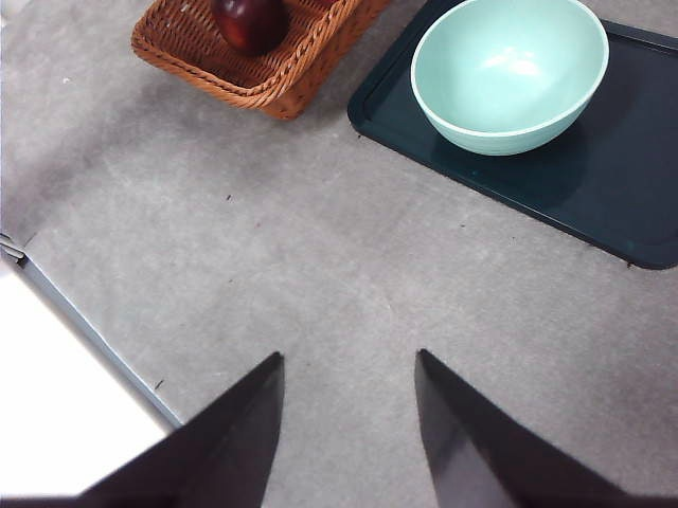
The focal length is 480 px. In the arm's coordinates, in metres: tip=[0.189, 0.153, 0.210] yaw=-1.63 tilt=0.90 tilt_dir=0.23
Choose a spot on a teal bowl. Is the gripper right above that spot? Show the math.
Teal bowl: pixel (506, 71)
Spot straight below the gripper: (453, 445)
Gap right in the picture ≈ 0.066 m
Gap up in the picture ≈ 0.255 m
Picture right, in the arm's axes = (cos(yaw), sin(yaw)) = (cos(-1.63), sin(-1.63)) = (-0.059, -0.998)
Picture up, in the arm's axes = (-sin(yaw), cos(yaw)) = (0.998, -0.059)
Move = gap right × picture right + gap up × picture up = 0.066 × (-0.059, -0.998) + 0.255 × (0.998, -0.059) = (0.251, -0.081) m
New position = tip + move = (0.189, 0.153) + (0.251, -0.081) = (0.440, 0.072) m
Length of the move = √(0.251² + (-0.081)²) = 0.264 m
Lined up (within 0.02 m)? 0.264 ≥ 0.02, so no
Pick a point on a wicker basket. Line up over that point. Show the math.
Wicker basket: pixel (177, 37)
Spot straight below the gripper: (453, 445)
Gap right in the picture ≈ -0.220 m
Gap up in the picture ≈ 0.362 m
Picture right, in the arm's axes = (cos(yaw), sin(yaw)) = (cos(-1.63), sin(-1.63)) = (-0.059, -0.998)
Picture up, in the arm's axes = (-sin(yaw), cos(yaw)) = (0.998, -0.059)
Move = gap right × picture right + gap up × picture up = -0.220 × (-0.059, -0.998) + 0.362 × (0.998, -0.059) = (0.374, 0.198) m
New position = tip + move = (0.189, 0.153) + (0.374, 0.198) = (0.563, 0.351) m
Length of the move = √(0.374² + 0.198²) = 0.423 m
Lined up before the move (within 0.02 m)? 0.423 ≥ 0.02, so no
